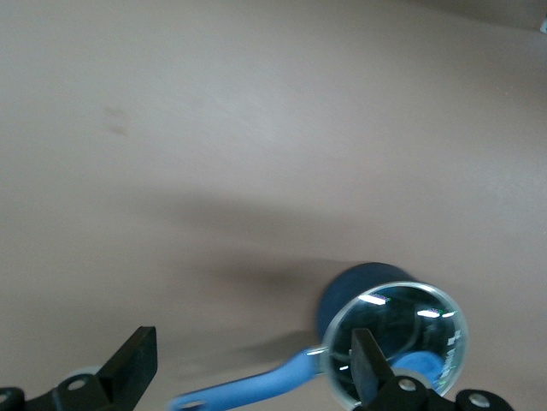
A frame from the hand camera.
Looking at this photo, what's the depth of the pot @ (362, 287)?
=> 38.3cm
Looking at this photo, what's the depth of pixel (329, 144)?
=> 42.3cm
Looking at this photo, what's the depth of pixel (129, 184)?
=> 40.8cm
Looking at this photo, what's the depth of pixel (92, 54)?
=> 37.9cm
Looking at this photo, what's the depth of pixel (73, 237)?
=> 41.2cm
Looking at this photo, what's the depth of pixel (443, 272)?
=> 46.9cm
